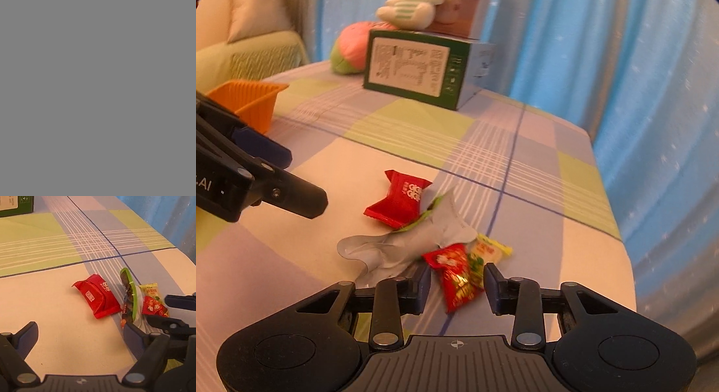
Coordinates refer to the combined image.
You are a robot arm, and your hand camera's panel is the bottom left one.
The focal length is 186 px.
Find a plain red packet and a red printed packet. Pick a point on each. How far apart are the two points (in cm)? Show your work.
Plain red packet: pixel (98, 296), depth ~ 23.1 cm
Red printed packet: pixel (154, 308), depth ~ 23.4 cm
Difference across the image ~ 7.9 cm
Depth difference = 23.4 - 23.1 = 0.3 cm
Total distance = sqrt(difference across the image**2 + depth difference**2) = sqrt(7.9**2 + 0.3**2) = 7.9 cm
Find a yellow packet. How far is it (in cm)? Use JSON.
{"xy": [149, 290], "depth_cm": 26.6}
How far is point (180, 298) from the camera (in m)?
0.219
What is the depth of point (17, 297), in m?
0.233
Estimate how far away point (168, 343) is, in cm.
8.5
